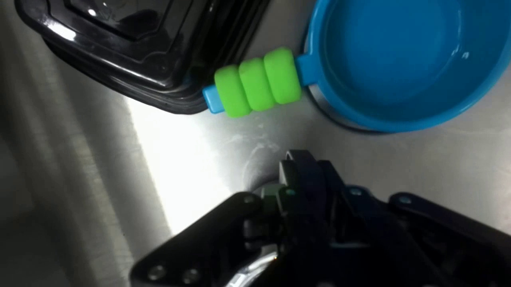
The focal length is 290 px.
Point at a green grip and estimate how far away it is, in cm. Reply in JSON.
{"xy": [258, 82], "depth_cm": 17.9}
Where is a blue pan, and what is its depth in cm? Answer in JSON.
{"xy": [393, 59], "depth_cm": 20.9}
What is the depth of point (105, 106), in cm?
22.6
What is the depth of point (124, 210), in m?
0.25
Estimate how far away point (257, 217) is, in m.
0.12
